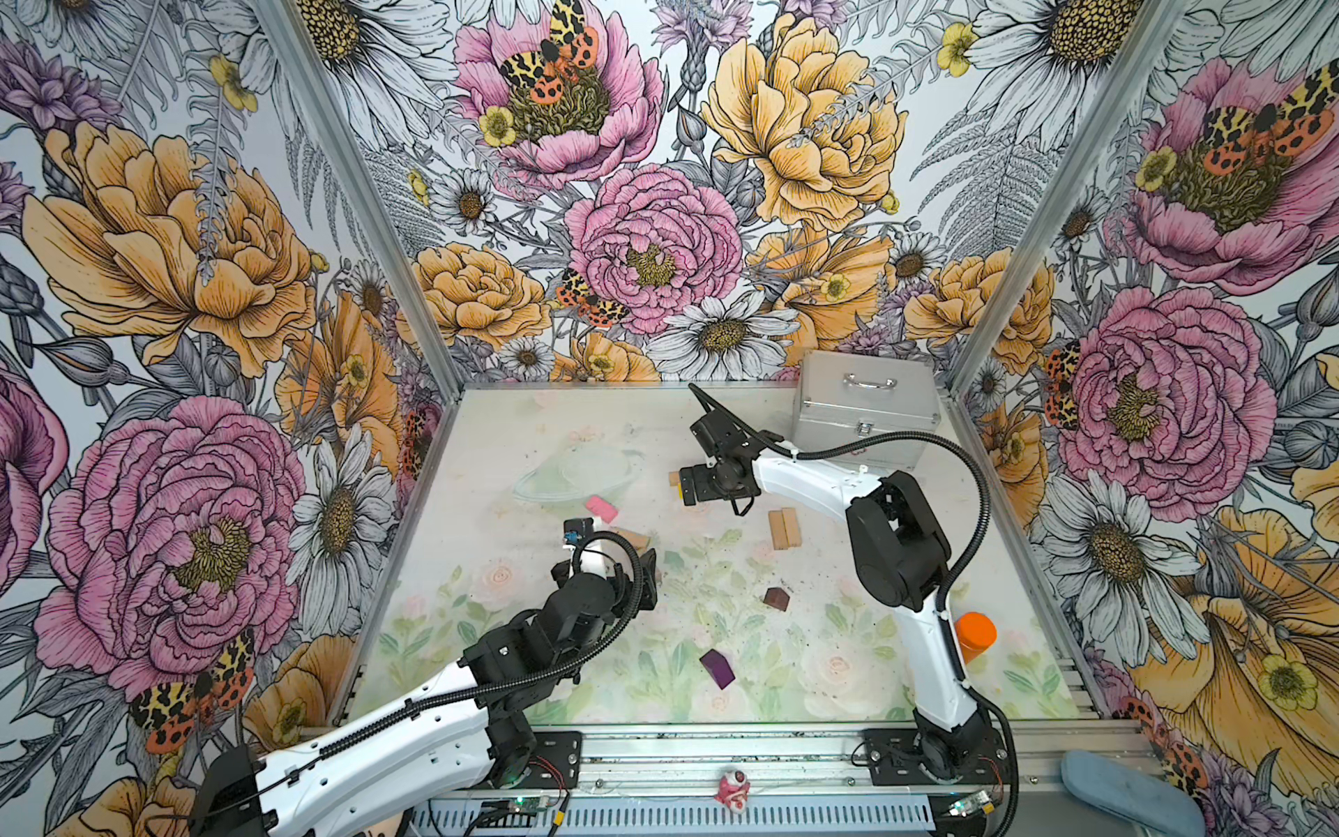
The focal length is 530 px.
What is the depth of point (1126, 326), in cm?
80.5
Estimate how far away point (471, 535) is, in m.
0.995
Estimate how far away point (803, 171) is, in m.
0.910
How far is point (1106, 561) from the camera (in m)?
0.851
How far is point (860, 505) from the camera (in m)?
0.578
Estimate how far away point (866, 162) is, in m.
0.901
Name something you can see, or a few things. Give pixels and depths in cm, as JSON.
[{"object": "purple wood block", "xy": [717, 665], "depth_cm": 83.0}, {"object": "aluminium front rail", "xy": [883, 773], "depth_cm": 74.1}, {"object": "grey blue cushion pad", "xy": [1115, 787], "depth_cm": 71.0}, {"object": "dark brown wood block", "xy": [775, 597], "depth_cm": 89.8}]
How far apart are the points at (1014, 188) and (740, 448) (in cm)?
69.6
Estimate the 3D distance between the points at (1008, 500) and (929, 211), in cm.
60.2
